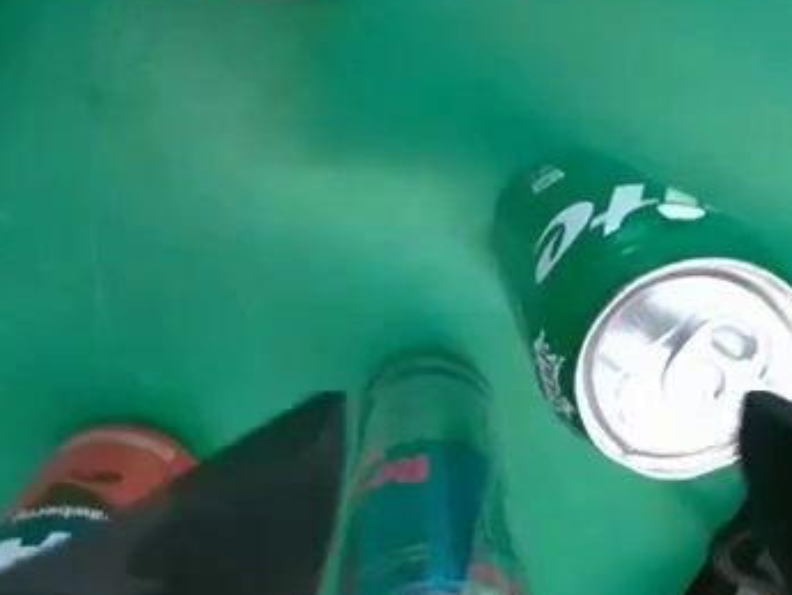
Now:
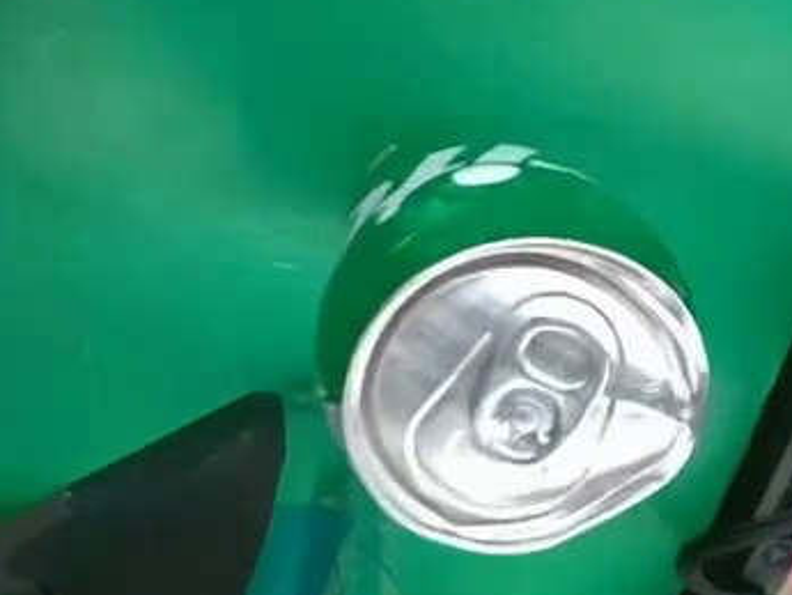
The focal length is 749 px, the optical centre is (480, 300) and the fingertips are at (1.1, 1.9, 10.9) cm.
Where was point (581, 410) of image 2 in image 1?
[733, 384]
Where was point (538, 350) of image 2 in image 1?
[717, 336]
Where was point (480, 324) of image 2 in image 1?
[679, 313]
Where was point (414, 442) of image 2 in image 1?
[614, 387]
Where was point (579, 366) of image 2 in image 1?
[742, 351]
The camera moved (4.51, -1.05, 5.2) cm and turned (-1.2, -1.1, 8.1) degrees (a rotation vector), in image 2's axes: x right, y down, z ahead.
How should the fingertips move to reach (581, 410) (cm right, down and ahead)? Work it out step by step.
In image 1: (733, 384)
Lens distortion: small
Without the rotation = (733, 384) rotated by (1.2, 1.1, -8.1) degrees = (757, 331)
Parallax in x = 757 - 581 = 176 px
Pixels from centre = 757 - 480 = 277 px
Depth = (focal length * move right - pixels from centre * move ahead) / parallax = (749 * 4.51 - 277 * 5.2) / 176 = (3377.99 - 1440.4) / 176 = 1937.59 / 176 = 11.0 cm
Right of the camera = (x - centre x) * depth / focal length = (581 - 480) * 11.0 / 749 = 1.5 cm
Down from the camera = (y - centre y) * depth / focal length = (410 - 300) * 11.0 / 749 = 1.6 cm
Offset = (right, down, depth) - fingertips = (1.5, 1.6, 11.0) - (1.1, 1.9, 10.9) = (0.4, -0.3, 0.1) cm
If I closed now, would that point be between the fingertips? yes
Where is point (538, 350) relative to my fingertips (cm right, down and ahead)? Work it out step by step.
In image 1: (717, 336)
Lens distortion: small
Without the rotation = (717, 336) rotated by (1.2, 1.1, -8.1) degrees = (734, 286)
Parallax in x = 734 - 538 = 196 px
Pixels from centre = 734 - 480 = 254 px
Depth = (focal length * move right - pixels from centre * move ahead) / parallax = (749 * 4.51 - 254 * 5.2) / 196 = (3377.99 - 1320.8) / 196 = 2057.19 / 196 = 10.5 cm
Right of the camera = (x - centre x) * depth / focal length = (538 - 480) * 10.5 / 749 = 0.8 cm
Down from the camera = (y - centre y) * depth / focal length = (350 - 300) * 10.5 / 749 = 0.7 cm
Offset = (right, down, depth) - fingertips = (0.8, 0.7, 10.5) - (1.1, 1.9, 10.9) = (-0.3, -1.2, -0.4) cm
If I closed now, would that point be between the fingertips? maybe
